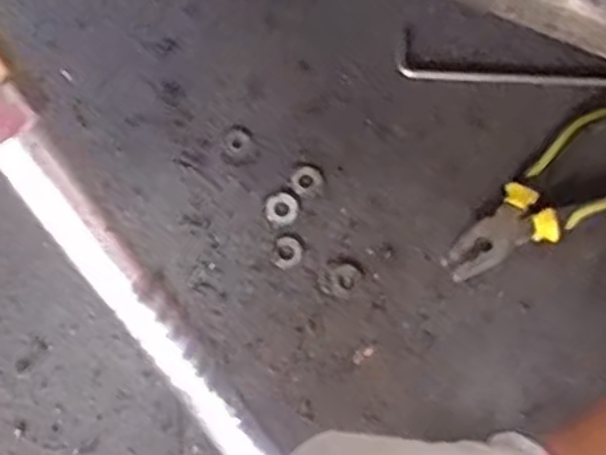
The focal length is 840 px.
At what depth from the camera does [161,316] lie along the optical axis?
0.22 metres

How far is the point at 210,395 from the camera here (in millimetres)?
230

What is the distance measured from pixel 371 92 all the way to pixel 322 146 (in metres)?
0.06

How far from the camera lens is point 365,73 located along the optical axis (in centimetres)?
67.4

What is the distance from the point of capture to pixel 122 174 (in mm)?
628

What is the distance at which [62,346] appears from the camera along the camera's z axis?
58.9cm

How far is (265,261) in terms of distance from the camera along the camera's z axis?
618 mm

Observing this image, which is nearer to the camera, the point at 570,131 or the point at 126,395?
the point at 126,395

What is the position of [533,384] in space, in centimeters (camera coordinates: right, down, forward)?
(15.8, 10.8, 60.4)

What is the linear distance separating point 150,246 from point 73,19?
0.21m

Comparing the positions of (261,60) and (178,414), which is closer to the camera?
(178,414)

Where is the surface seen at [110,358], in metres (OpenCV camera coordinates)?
(-0.138, 0.094, 0.588)

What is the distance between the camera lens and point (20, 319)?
59.3 centimetres

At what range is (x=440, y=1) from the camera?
683 mm

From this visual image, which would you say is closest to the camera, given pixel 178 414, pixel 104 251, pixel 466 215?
pixel 104 251

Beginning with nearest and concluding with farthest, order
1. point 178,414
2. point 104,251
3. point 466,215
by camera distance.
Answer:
point 104,251
point 178,414
point 466,215

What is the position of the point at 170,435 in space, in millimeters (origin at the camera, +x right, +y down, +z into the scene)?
(-92, 145, 576)

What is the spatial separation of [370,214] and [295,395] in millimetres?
147

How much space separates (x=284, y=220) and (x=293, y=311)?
0.226ft

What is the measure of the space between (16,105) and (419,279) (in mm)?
461

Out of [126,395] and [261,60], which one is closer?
[126,395]

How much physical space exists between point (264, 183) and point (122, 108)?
12.8cm

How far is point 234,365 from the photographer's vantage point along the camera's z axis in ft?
1.94
